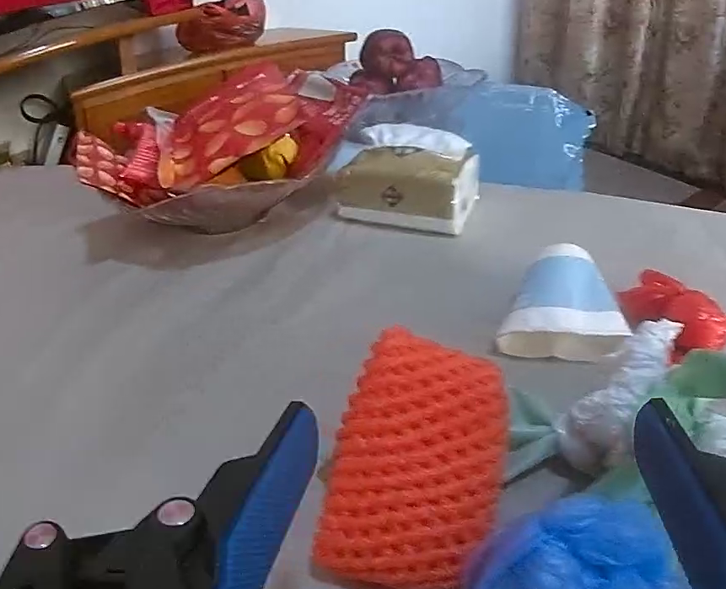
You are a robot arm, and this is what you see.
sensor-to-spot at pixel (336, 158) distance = 50.1 centimetres.
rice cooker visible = False.
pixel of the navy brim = Not in the image.
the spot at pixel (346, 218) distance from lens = 50.2 centimetres.
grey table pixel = (54, 334)
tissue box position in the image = (407, 184)
